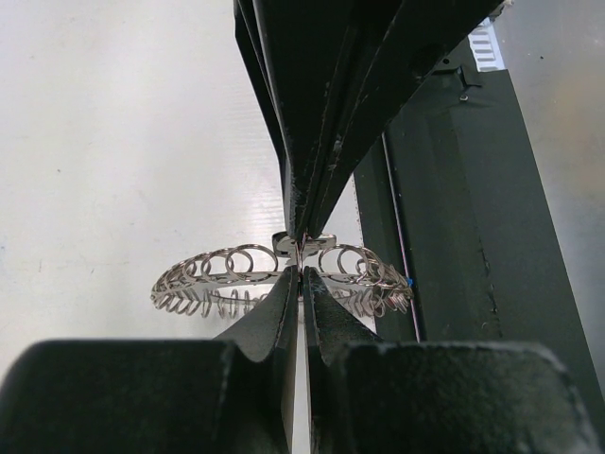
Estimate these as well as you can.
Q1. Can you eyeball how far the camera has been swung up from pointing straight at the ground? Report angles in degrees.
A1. 17

